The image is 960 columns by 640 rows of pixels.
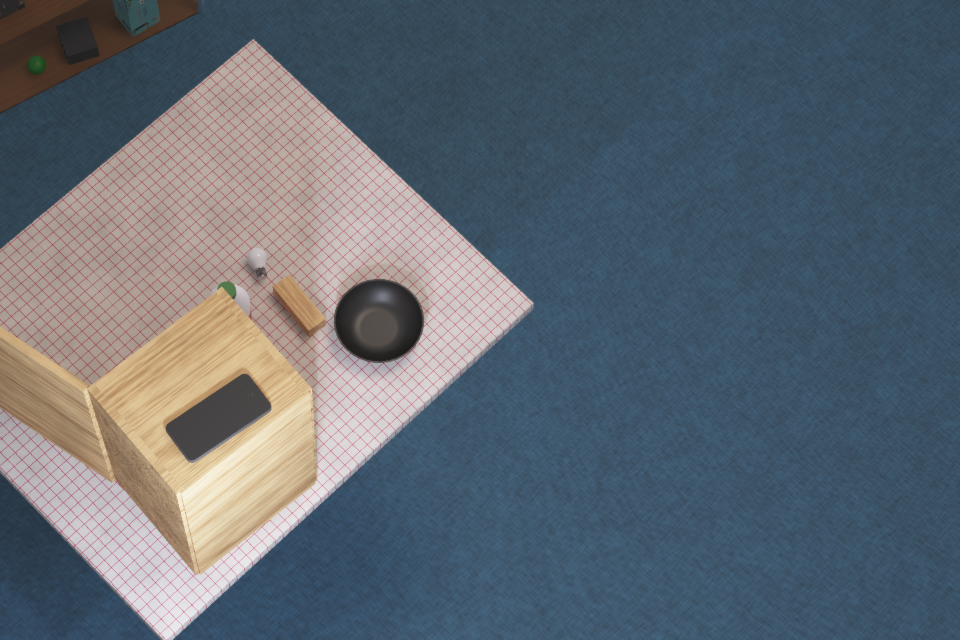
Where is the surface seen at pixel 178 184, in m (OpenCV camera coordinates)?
(-0.506, -0.228, 4.058)

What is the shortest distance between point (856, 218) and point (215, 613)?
5.150 ft

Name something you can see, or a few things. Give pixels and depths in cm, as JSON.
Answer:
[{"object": "bulb", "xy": [258, 262], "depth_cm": 398.1}, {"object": "phone", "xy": [218, 418], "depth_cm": 344.9}]

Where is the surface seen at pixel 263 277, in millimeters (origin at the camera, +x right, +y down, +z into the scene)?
(-357, -70, 3983)

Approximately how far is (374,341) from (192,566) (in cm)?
48.5

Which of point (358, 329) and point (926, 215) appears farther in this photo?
point (926, 215)

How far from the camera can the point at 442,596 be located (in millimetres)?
4741

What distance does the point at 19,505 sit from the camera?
4.77 metres

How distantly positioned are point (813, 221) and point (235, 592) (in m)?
1.43

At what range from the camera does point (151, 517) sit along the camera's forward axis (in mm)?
3798

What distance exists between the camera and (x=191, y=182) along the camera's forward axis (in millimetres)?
4060

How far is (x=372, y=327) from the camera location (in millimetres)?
3974

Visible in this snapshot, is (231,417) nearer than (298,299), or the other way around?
(231,417)

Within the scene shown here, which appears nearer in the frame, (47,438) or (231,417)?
(231,417)

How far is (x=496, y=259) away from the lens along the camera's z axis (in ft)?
16.44

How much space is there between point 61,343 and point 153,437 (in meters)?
0.56

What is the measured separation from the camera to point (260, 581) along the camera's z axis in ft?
15.54

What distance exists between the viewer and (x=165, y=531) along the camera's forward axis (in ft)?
12.37
